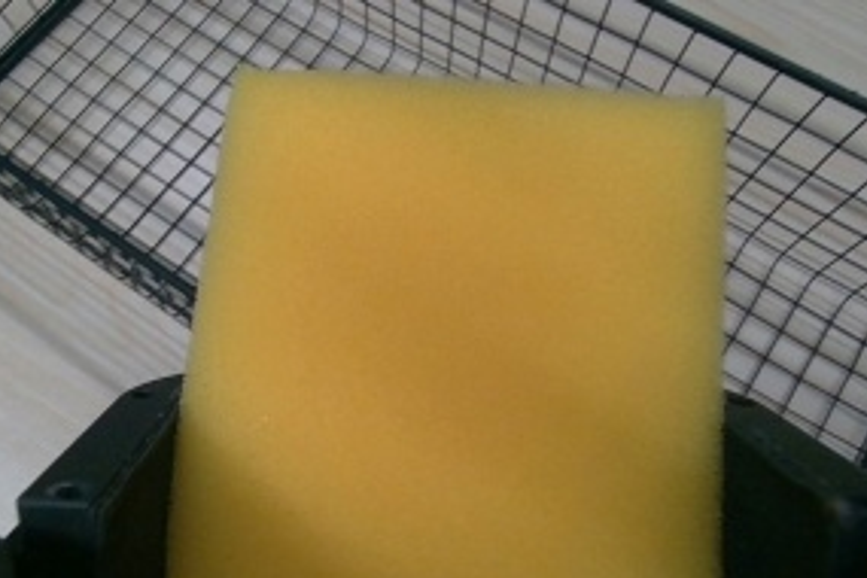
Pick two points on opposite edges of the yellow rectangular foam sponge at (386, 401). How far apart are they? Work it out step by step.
Physical size ≈ 6.7 cm
Endpoints: (185, 399), (723, 407)
Apparent size = √((723 − 185)² + (407 − 399)²) = 538 px
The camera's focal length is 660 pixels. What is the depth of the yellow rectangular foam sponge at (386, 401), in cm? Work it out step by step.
Distance from the camera = focal length × physical size ÷ apparent size = 660 × 6.7 ÷ 538 = 8.2 cm
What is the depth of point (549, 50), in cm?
26.8
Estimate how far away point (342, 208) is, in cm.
8.5
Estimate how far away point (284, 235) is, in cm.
8.5
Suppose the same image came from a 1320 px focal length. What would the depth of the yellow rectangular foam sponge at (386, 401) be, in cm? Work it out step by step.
Distance from the camera = focal length × physical size ÷ apparent size = 1320 × 6.7 ÷ 538 = 16.4 cm
